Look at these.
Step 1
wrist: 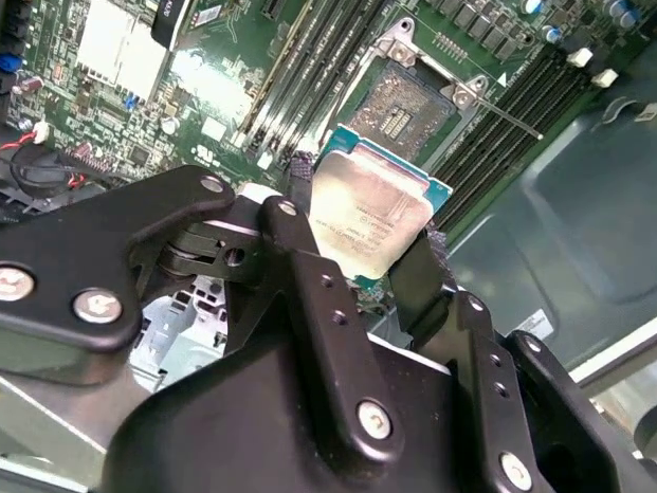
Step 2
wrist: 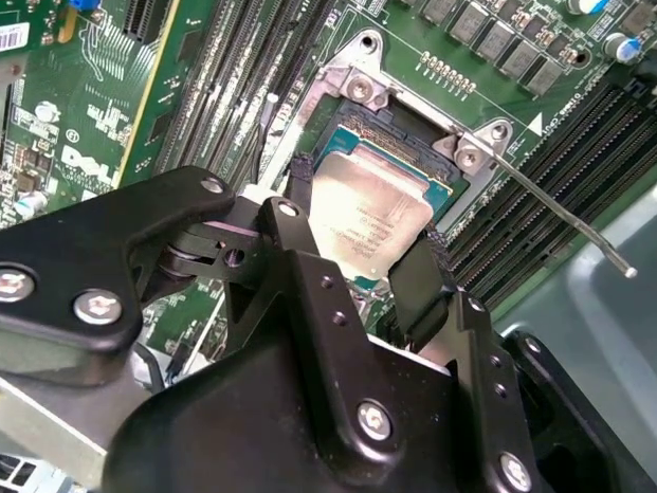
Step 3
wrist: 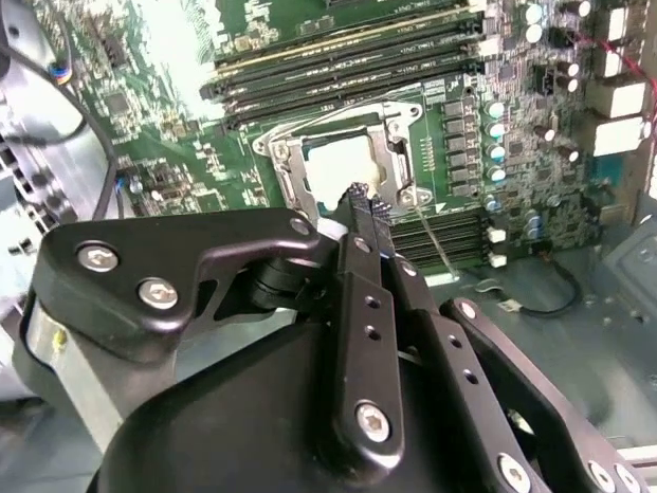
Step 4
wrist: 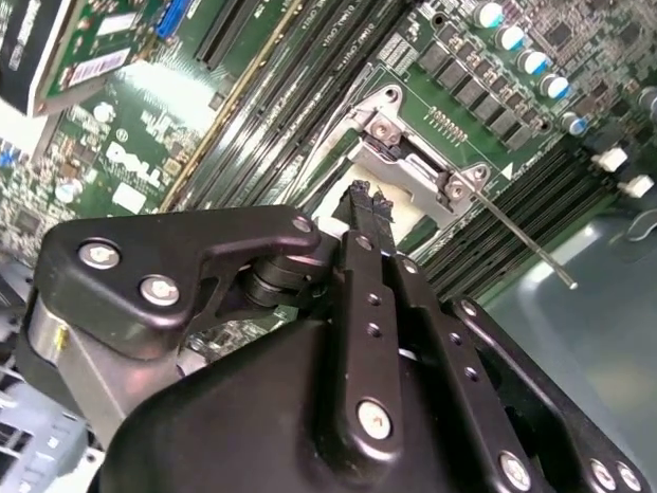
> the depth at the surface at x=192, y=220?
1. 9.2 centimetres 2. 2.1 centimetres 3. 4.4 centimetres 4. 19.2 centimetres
1
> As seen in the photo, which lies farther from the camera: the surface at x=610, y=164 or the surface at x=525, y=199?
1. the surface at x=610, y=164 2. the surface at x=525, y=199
2
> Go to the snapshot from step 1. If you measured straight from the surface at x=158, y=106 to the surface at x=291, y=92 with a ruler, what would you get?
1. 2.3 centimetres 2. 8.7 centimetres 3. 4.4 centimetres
2
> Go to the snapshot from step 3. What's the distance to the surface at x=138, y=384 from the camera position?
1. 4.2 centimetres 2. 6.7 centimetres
2
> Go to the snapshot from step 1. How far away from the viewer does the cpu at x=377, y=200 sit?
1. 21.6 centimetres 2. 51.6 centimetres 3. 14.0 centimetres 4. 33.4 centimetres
3
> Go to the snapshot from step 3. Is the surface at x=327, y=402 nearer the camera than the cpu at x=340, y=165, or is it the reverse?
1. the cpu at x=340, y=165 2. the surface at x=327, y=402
2
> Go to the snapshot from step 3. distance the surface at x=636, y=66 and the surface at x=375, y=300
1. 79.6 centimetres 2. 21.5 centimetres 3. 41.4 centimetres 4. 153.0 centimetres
2
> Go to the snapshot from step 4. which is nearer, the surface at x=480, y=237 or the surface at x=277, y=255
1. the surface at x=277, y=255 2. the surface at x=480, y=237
1
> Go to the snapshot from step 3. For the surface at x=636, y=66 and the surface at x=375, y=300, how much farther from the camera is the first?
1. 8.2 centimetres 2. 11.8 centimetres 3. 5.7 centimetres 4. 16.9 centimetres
2
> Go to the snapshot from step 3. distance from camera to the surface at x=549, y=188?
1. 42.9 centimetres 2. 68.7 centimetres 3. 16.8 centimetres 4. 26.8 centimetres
4
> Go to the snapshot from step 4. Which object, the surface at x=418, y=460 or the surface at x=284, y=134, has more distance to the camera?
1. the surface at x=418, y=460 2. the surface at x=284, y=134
2
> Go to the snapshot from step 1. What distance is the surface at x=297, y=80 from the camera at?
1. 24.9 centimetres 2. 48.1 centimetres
1
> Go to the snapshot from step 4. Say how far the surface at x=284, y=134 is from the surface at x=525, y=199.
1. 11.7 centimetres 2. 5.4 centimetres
1
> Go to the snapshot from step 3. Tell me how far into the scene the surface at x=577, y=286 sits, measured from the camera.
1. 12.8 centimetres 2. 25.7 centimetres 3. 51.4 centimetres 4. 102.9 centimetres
2
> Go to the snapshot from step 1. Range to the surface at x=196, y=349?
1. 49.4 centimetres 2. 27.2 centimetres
2
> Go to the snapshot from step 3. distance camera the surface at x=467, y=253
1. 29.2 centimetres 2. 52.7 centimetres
1
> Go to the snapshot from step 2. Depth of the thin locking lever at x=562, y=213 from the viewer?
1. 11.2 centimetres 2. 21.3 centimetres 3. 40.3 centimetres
1
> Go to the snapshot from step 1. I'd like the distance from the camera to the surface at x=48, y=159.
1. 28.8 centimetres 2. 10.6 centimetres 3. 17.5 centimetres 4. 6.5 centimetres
1
